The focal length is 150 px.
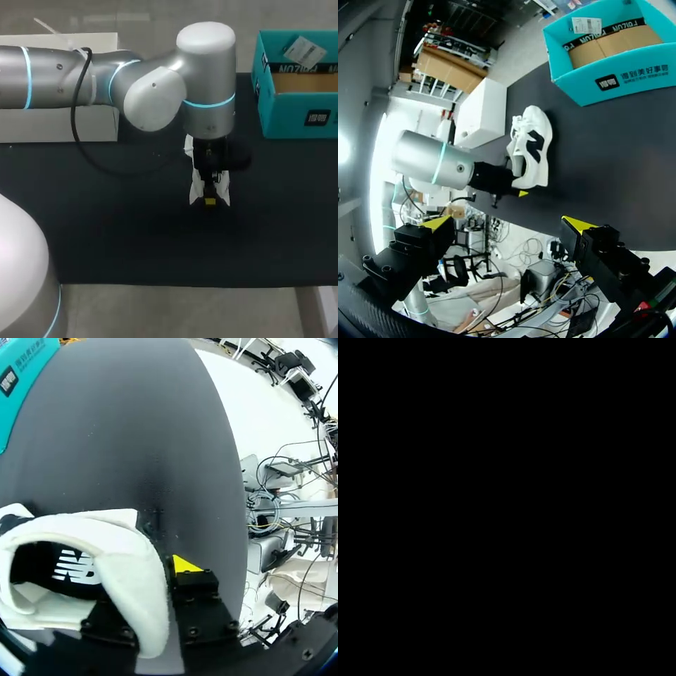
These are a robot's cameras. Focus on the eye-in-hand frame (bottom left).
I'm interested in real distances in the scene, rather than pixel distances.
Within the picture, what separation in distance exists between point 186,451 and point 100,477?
11.8cm

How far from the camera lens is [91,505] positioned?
0.532 feet

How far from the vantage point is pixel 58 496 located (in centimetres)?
15.2

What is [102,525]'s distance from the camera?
8.2cm

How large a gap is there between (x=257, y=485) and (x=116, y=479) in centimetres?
87.0

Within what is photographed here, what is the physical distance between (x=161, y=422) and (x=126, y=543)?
0.176 meters

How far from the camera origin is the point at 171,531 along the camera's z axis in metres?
0.184

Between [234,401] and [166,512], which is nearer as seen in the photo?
[166,512]

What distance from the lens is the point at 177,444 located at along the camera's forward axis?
0.190m

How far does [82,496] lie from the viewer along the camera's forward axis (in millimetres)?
160

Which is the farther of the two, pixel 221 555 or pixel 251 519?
pixel 251 519

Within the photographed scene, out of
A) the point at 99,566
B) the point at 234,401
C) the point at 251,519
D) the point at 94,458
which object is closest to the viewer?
the point at 99,566

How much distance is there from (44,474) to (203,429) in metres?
0.244

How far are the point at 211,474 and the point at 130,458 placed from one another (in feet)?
0.370

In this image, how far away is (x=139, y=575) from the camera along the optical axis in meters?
0.071

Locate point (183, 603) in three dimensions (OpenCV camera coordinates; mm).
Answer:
(8, 50, 65)

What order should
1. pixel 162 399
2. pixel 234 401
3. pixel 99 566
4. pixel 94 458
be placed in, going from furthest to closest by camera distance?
pixel 234 401 > pixel 162 399 > pixel 94 458 > pixel 99 566

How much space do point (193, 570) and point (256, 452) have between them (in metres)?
1.484

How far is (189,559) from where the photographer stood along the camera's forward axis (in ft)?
0.617

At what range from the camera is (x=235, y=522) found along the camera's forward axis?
0.678ft

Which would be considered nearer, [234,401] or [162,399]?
[162,399]

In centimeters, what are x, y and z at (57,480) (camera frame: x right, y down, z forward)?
(-14.5, -3.4, 15.2)

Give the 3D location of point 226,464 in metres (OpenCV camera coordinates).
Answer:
(0.088, -0.064, 0.207)
